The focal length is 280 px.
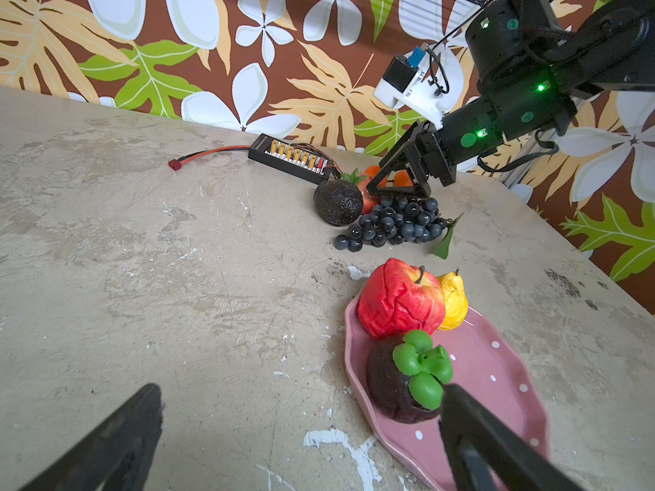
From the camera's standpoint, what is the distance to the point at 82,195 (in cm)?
28.9

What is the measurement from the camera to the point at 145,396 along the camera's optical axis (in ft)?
0.27

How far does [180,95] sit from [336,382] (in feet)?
1.69

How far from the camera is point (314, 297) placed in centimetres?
30.6

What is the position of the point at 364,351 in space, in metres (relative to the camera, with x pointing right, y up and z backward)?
(0.032, -0.089, -0.260)

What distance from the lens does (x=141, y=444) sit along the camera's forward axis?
7.9cm

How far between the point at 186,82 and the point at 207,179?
224 millimetres

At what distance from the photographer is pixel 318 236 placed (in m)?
0.38

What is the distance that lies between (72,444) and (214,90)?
51.0 centimetres

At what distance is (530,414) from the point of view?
0.28 metres

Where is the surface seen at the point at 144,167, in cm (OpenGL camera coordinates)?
(-24.6, 9.8, -35.5)

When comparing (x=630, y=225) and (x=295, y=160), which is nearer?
(x=295, y=160)

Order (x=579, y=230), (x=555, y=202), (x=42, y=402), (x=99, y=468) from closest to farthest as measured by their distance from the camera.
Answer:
(x=99, y=468), (x=42, y=402), (x=579, y=230), (x=555, y=202)

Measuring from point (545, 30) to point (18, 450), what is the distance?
1.663 feet

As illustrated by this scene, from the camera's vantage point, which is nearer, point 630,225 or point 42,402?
point 42,402

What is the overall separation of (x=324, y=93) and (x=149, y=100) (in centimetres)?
32.4

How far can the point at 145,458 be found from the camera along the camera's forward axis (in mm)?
82

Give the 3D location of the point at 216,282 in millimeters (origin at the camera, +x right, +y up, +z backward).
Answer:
(-112, -35, -275)

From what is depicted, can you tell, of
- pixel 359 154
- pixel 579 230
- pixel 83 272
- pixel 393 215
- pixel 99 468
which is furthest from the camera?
pixel 579 230

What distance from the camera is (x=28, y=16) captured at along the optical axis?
364mm

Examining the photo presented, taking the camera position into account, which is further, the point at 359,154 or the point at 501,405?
the point at 359,154

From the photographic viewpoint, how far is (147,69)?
1.463 feet

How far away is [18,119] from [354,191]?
17.92 inches
